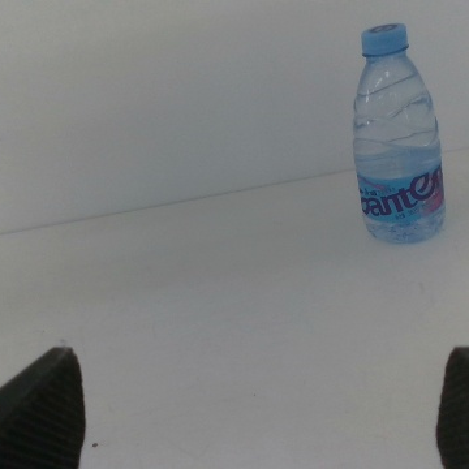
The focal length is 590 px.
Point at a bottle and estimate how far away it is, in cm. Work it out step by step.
Pixel: (396, 147)
Edge pixels: (354, 138), (436, 129)
Size in the image = √((436 - 354)² + (138 - 129)²) = 82 px
Real size ≈ 5.9 cm
Depth = focal length × real size / size in the image = 590 × 5.9 / 82 = 42.5 cm
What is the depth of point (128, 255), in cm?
56.6
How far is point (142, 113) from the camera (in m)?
0.603
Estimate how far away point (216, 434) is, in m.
0.336
